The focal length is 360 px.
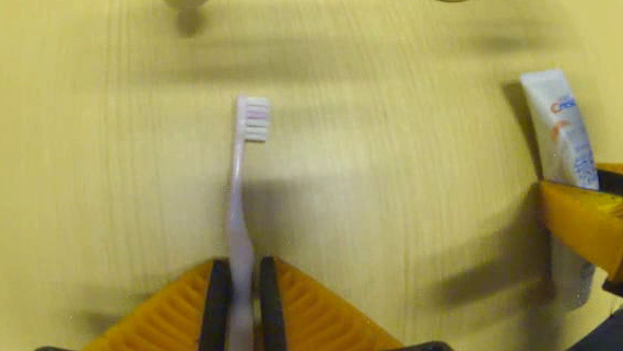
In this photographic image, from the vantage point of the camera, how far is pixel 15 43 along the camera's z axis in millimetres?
125

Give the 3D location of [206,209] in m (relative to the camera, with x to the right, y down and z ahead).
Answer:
(-0.045, 0.018, 0.148)

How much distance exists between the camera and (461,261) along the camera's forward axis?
180 millimetres

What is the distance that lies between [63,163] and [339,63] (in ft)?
0.48

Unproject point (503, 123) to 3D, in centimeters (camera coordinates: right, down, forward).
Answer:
(12.0, -3.0, 19.0)

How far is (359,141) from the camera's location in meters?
0.17

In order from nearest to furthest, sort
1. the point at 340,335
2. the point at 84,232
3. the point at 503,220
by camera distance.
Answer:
the point at 340,335, the point at 84,232, the point at 503,220

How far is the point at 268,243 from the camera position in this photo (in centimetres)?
15.4

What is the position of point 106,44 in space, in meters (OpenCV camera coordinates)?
(-0.099, -0.072, 0.139)

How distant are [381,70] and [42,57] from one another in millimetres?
179

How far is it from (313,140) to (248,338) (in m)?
0.10

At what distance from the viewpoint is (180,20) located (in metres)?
0.15

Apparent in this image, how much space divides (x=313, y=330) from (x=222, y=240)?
0.224 ft

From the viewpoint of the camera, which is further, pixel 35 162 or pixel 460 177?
pixel 460 177

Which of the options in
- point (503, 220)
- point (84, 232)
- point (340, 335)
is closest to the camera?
point (340, 335)

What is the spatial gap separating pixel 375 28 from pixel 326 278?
0.15 metres

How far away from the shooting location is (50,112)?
5.13 inches

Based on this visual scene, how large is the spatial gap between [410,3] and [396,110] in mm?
79

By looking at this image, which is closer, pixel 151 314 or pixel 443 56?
pixel 151 314

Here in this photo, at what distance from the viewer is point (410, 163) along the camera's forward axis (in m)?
0.17

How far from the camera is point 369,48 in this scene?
17.1 centimetres

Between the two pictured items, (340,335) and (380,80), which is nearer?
(340,335)

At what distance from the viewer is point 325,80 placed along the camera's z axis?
0.537ft
